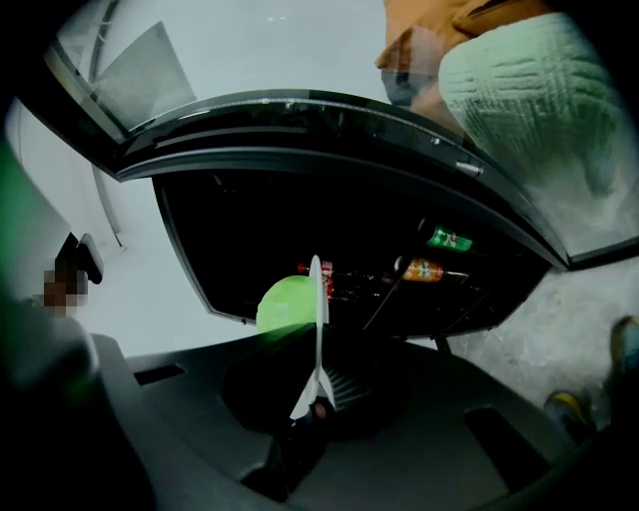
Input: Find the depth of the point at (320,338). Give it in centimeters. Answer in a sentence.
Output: It's roughly 10.0 centimetres from the lens.
